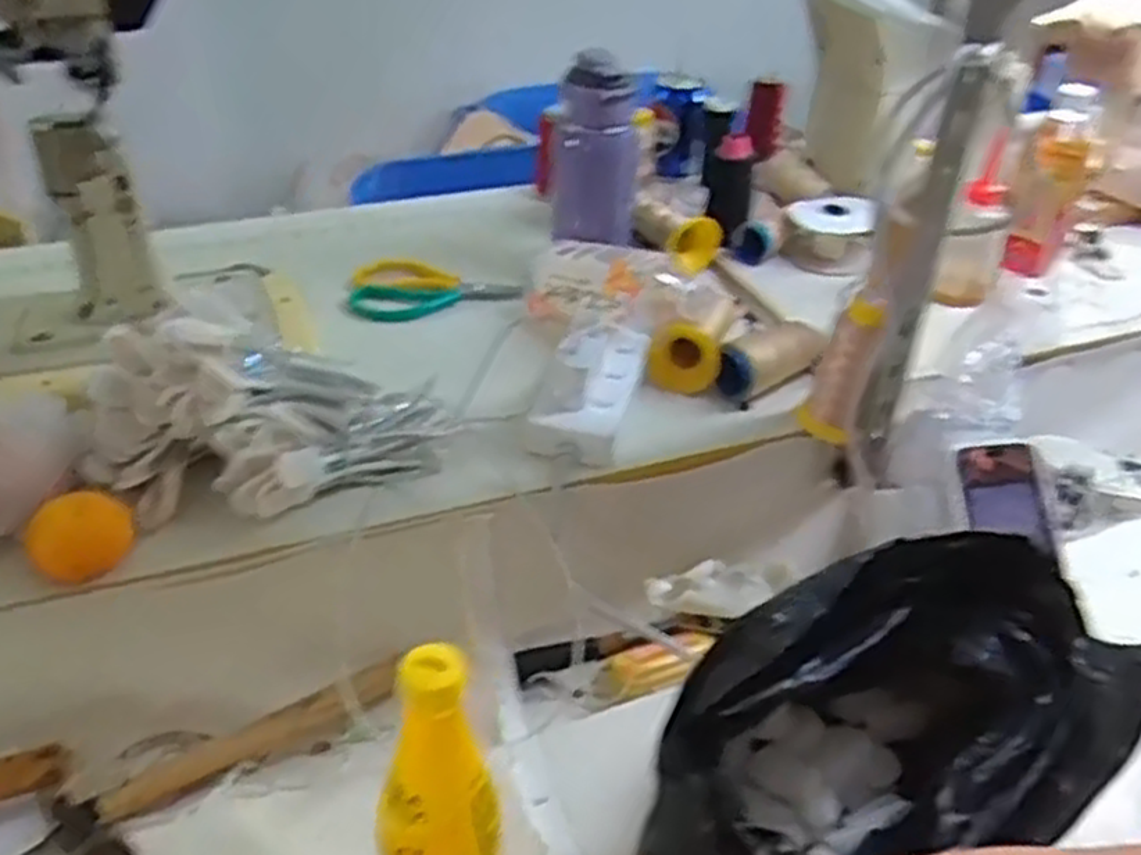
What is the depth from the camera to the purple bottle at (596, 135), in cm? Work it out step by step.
Opposite edges: (606, 51), (588, 241)
True span parallel to the image plane ≈ 18.1 cm
Span in pixels = √((606 - 588)² + (241 - 51)²) = 191 px
Focal length ≈ 1000 px
Depth = focal length × true span / span in pixels = 1000 × 18.1 / 191 = 94.8 cm
